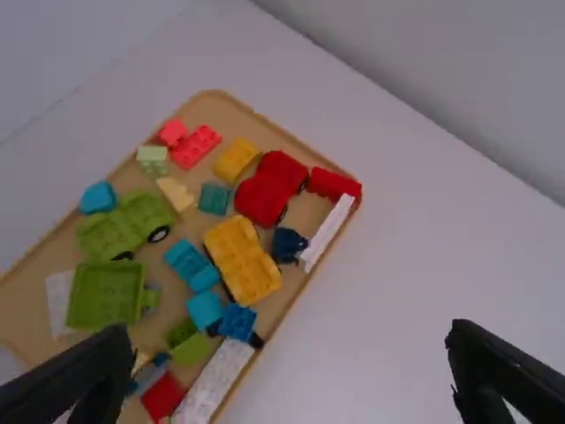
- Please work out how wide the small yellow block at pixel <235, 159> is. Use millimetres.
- approx. 36 millimetres
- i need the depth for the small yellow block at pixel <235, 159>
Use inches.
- approx. 16.8 inches
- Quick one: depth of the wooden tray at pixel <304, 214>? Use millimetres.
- approx. 432 millimetres
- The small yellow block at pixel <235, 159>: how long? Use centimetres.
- approx. 6.1 centimetres
